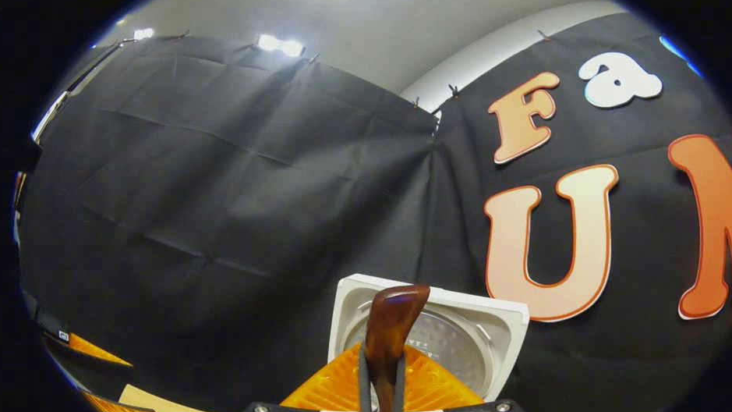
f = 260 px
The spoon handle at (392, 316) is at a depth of 95 millimeters.
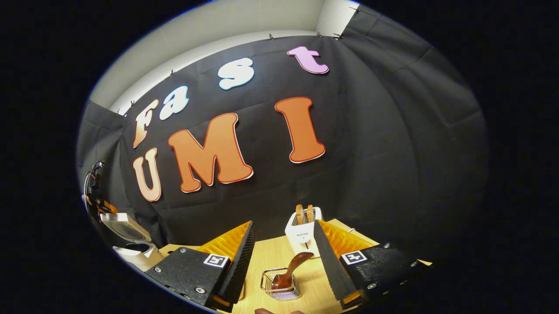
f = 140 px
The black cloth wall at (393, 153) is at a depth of 516 millimeters.
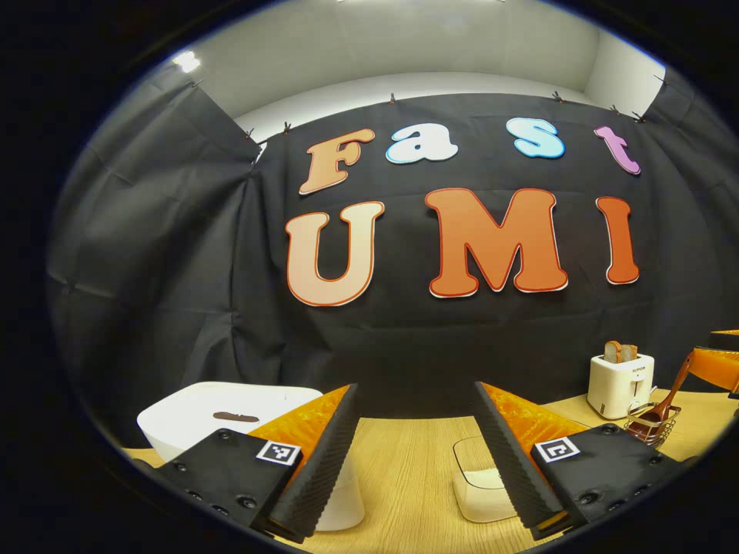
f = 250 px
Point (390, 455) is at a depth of 394 millimeters.
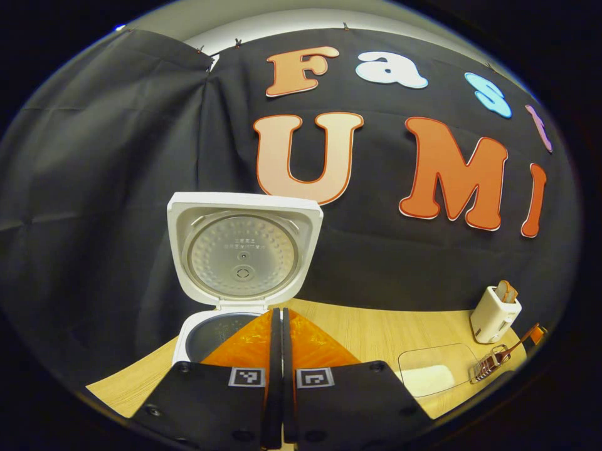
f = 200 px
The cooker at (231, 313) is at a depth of 352 millimeters.
